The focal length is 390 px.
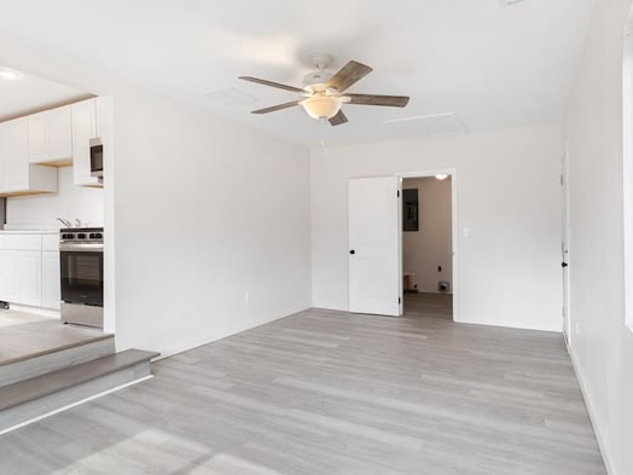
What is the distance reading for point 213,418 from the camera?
8.61 feet

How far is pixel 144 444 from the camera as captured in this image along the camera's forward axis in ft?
7.65

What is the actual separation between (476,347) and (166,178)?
3.59m

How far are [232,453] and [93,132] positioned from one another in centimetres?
312

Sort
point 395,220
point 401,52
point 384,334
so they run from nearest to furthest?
1. point 401,52
2. point 384,334
3. point 395,220

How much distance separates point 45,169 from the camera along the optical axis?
4910mm

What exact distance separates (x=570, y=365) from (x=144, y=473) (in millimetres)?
3429

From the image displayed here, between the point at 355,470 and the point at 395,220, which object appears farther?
the point at 395,220

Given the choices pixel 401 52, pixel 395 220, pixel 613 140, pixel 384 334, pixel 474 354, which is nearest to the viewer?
pixel 613 140

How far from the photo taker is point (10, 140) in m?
4.79

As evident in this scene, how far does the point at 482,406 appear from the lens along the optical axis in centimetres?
266

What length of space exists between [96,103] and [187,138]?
2.74 ft

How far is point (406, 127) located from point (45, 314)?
15.3 ft

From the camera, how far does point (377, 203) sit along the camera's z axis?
5.74 m

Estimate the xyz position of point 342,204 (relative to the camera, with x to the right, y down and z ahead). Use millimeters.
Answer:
(417, -507, 6106)

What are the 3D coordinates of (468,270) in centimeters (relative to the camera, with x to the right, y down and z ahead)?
(205, 44, 518)

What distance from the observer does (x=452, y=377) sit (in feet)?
10.5

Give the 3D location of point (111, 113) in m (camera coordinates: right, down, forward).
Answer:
(-1.73, -1.06, 3.47)

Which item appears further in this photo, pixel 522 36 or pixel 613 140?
pixel 522 36

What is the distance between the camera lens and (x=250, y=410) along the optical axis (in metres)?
2.73

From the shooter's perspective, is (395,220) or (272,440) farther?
(395,220)

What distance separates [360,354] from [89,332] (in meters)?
2.48

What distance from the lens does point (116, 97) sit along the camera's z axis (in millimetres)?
3491
